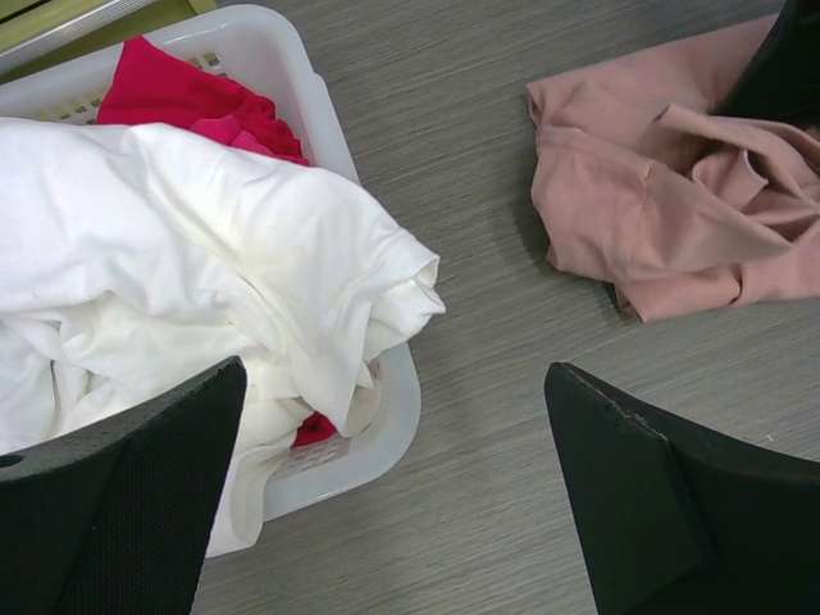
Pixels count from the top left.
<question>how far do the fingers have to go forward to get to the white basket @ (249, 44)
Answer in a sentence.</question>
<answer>For the fingertips to be even with the white basket @ (249, 44), the arm must advance 8.4 inches.</answer>
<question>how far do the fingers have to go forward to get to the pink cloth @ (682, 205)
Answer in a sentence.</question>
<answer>For the fingertips to be even with the pink cloth @ (682, 205), the arm must advance 4.8 inches.</answer>
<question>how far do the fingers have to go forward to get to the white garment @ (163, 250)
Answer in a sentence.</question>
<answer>For the fingertips to be even with the white garment @ (163, 250), the arm must advance 2.7 inches.</answer>
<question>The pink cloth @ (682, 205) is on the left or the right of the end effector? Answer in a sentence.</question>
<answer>From the hand's current position, the pink cloth @ (682, 205) is to the right.</answer>
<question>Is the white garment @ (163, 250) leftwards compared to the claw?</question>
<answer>Yes</answer>
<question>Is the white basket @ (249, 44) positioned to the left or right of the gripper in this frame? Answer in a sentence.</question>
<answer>To reach the white basket @ (249, 44), the hand has to go left.</answer>
